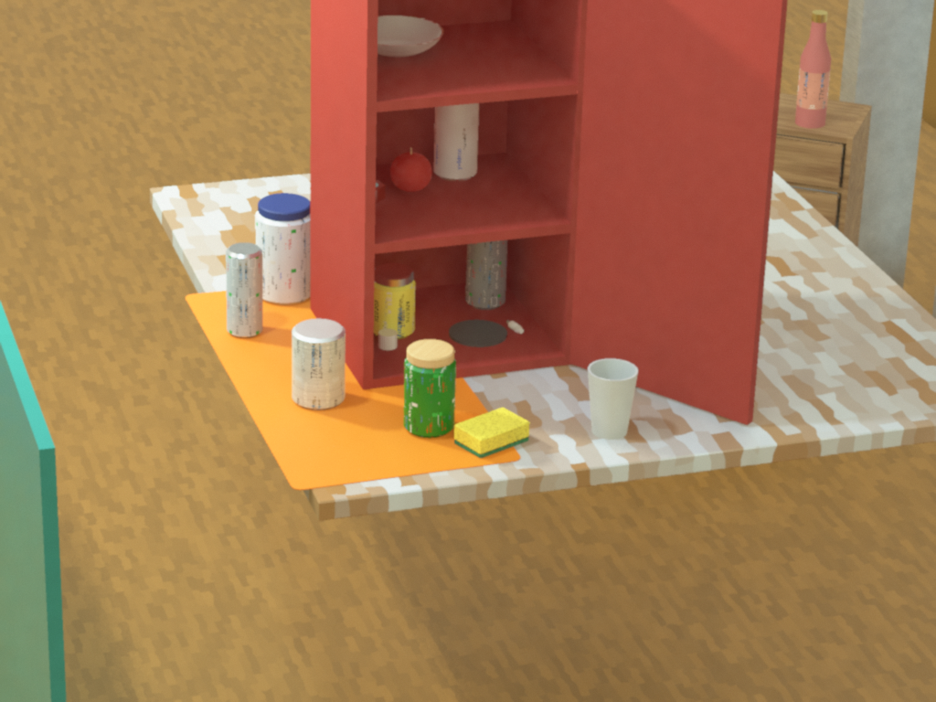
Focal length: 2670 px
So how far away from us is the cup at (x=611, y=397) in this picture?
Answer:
11.9 ft from the camera.
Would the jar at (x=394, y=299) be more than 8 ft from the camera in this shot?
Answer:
Yes.
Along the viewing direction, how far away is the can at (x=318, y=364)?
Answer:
Estimated at 12.1 ft.
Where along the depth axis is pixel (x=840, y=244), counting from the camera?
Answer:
About 14.1 ft from the camera.
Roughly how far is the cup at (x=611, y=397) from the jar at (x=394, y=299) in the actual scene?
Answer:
Close to 1.3 ft.
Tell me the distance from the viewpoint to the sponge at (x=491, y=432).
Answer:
Around 11.9 ft.
